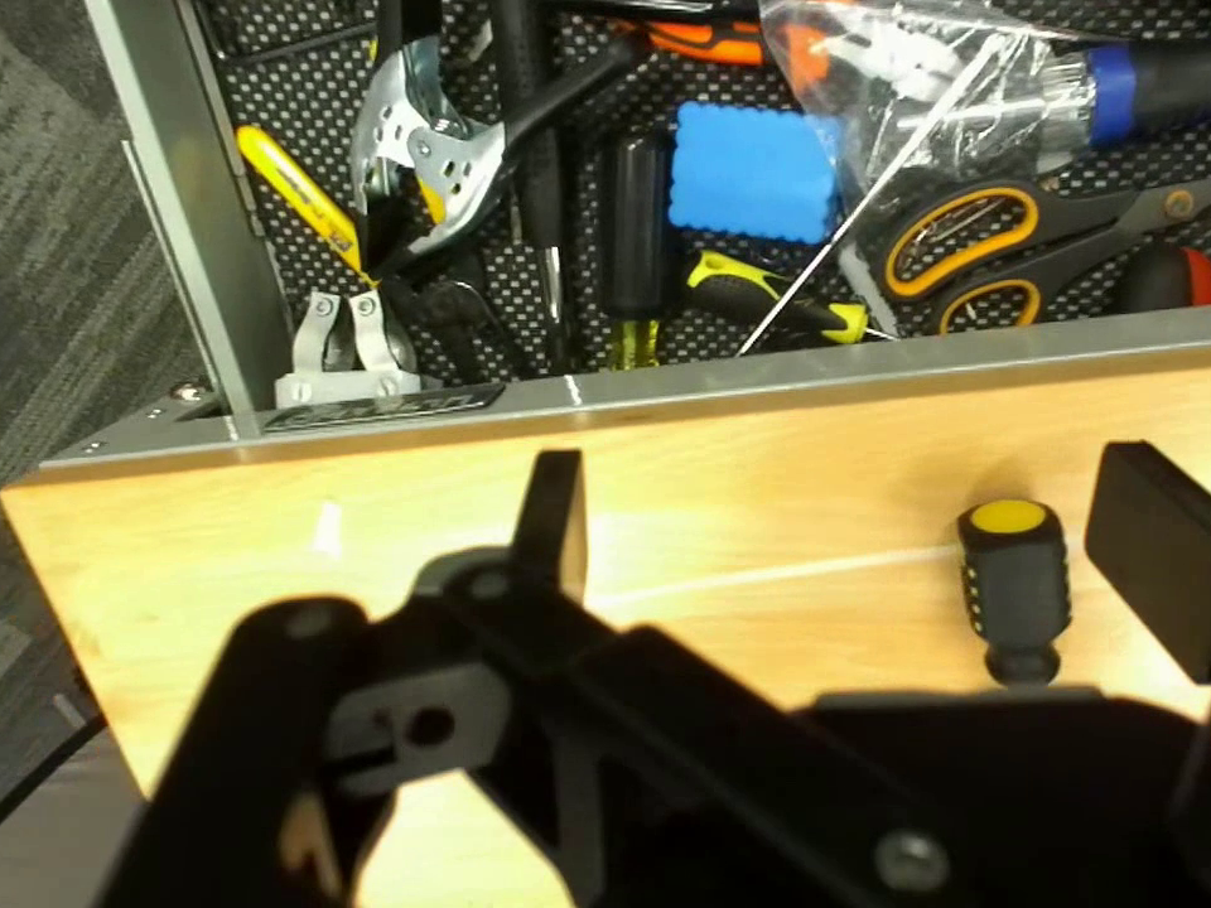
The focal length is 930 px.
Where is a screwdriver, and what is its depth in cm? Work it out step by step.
Location: (1016, 585)
Opposite edges: (965, 598), (1070, 587)
Size in the image = sqrt((1070 - 965)^2 + (598 - 587)^2) = 106 px
True size ≈ 3.2 cm
Distance from the camera = focal length * true size / size in the image = 930 * 3.2 / 106 = 28.1 cm
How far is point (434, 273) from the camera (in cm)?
42.3
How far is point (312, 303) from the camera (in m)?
0.428
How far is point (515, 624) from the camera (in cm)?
10.3
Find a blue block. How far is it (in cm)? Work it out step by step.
Location: (754, 170)
Opposite edges: (673, 164), (834, 181)
Size in the image = sqrt((834 - 673)^2 + (181 - 164)^2) = 162 px
True size ≈ 6.4 cm
Distance from the camera = focal length * true size / size in the image = 930 * 6.4 / 162 = 36.7 cm
